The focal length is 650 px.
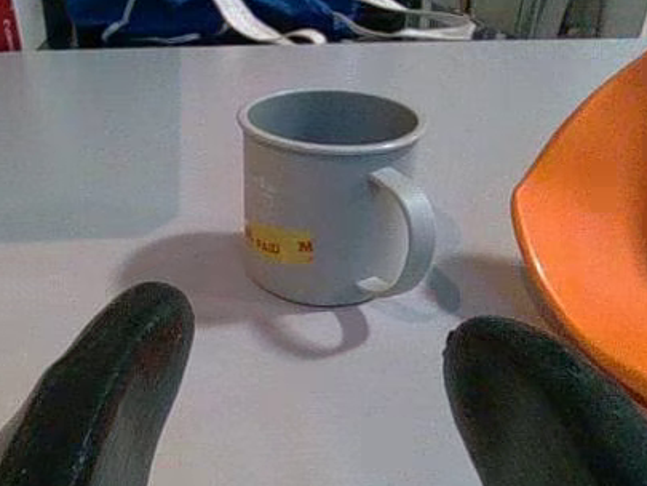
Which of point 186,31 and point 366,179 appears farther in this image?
point 186,31

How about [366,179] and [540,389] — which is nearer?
[540,389]

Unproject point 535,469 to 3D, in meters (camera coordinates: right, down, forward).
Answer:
(0.025, 0.027, 0.079)

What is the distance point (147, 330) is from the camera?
3.29 inches

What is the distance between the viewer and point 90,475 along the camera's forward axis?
5.9cm

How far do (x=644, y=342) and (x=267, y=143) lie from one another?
0.177 meters

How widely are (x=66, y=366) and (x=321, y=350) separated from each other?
20.9cm

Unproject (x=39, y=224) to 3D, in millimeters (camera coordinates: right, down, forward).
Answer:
(-163, -11, 363)

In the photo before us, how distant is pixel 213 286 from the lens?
31.5 centimetres

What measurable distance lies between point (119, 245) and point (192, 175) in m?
0.098

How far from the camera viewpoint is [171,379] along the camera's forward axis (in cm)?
9.7

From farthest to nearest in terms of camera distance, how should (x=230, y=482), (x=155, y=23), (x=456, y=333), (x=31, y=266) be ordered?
(x=155, y=23), (x=31, y=266), (x=230, y=482), (x=456, y=333)

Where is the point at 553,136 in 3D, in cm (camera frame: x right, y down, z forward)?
(10.7, -4.9, 32.3)

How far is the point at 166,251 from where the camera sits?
342mm

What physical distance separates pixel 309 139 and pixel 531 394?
0.262 m

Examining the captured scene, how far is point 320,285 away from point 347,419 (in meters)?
0.070

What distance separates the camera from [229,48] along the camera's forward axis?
2.414 feet

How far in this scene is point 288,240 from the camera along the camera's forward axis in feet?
0.933

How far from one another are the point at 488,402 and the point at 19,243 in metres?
0.314

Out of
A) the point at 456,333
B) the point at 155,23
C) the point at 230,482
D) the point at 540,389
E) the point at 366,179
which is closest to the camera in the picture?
the point at 540,389

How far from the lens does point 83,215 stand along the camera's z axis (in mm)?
375

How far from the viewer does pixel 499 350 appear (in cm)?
8.9

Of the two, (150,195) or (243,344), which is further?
(150,195)
